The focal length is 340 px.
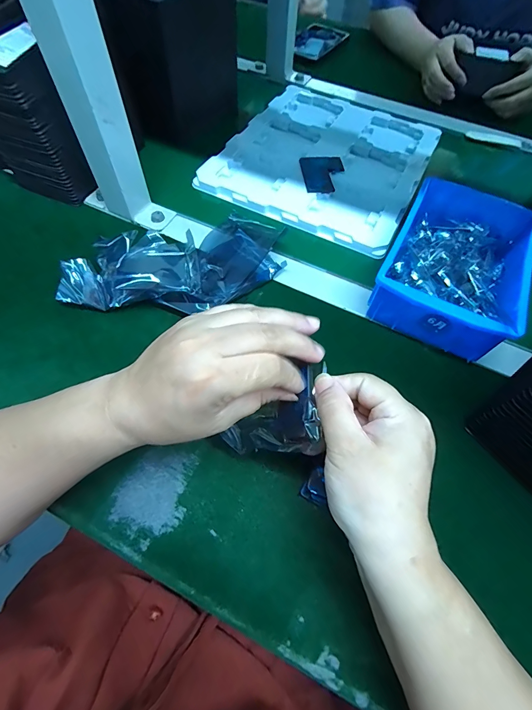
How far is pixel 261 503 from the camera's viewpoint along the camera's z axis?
0.270 m

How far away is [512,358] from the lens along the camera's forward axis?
13.86 inches

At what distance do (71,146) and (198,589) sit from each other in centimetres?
46.6

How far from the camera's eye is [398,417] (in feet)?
0.619

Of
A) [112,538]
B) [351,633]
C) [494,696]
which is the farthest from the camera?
[112,538]

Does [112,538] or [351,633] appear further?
[112,538]

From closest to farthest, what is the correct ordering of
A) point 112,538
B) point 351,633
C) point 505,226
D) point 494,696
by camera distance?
point 494,696, point 351,633, point 112,538, point 505,226

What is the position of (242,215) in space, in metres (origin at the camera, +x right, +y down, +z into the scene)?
(-0.030, -0.180, 0.432)

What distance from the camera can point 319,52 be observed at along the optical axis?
2.332ft

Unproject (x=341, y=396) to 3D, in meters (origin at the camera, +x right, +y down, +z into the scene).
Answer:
(0.046, 0.025, 0.205)

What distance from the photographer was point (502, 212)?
1.298 ft

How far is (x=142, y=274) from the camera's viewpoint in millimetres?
352

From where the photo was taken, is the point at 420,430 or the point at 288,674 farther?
the point at 288,674

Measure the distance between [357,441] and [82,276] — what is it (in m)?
0.314

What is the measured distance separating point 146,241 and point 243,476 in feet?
0.908

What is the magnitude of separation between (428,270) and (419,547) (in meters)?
0.279

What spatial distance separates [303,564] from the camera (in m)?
0.250

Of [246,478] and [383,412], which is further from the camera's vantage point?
[246,478]

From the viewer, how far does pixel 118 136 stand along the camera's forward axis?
0.350 m

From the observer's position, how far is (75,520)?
25.9 cm

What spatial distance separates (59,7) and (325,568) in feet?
1.548

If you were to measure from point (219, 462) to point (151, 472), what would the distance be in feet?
0.183

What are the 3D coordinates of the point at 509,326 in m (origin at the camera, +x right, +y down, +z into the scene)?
(0.211, -0.025, 0.290)
